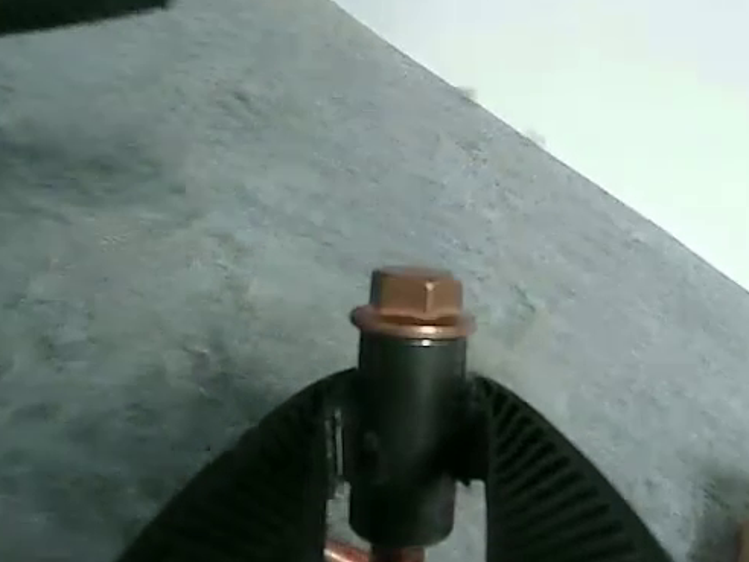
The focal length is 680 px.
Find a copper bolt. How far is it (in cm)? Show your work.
Pixel: (414, 302)
Opposite edges: (411, 338), (415, 268)
Apparent span = √((415 − 411)² + (338 − 268)²) = 70 px
Physical span ≈ 1.2 cm
Distance = focal length × physical span ÷ apparent span = 680 × 1.2 ÷ 70 = 11.7 cm
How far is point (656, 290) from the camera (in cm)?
40.0
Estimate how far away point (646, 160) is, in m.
0.448
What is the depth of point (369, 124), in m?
0.408
